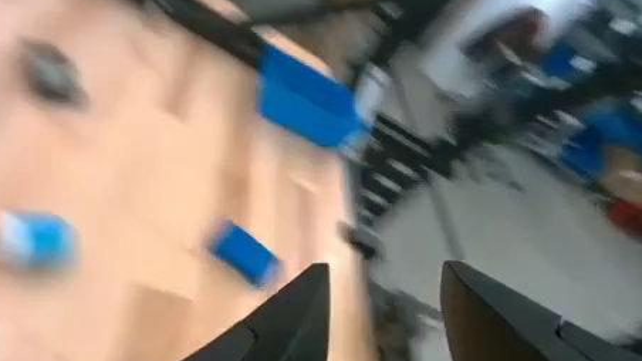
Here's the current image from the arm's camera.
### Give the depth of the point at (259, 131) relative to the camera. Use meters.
0.628 m from the camera.

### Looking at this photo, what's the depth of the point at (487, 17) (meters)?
Approximately 4.071 m.

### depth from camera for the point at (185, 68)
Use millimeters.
Roughly 628 mm.

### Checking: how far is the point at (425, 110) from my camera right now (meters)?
Looks like 3.717 m.

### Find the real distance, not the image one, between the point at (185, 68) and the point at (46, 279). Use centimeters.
approx 37.0 cm

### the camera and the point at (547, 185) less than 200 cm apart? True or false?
false

